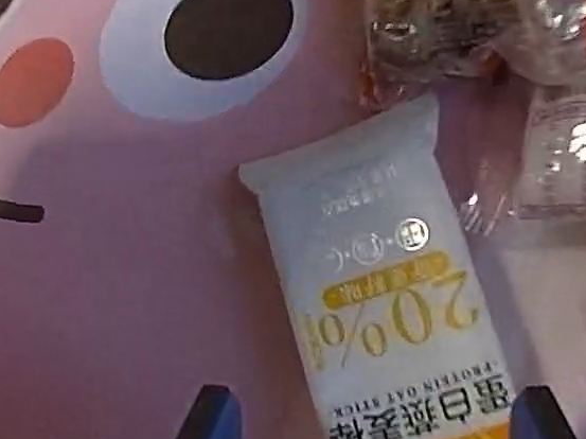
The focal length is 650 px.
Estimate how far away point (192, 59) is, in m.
0.189
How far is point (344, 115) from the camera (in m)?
0.179
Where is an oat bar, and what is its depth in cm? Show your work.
Pixel: (403, 350)
Endpoints: (311, 395), (499, 342)
Span in the image = √((499 − 311)² + (395 − 342)²) = 195 px
Physical span ≈ 4.3 cm
Depth = focal length × physical span ÷ span in the image = 650 × 4.3 ÷ 195 = 14.3 cm
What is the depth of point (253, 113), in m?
0.181
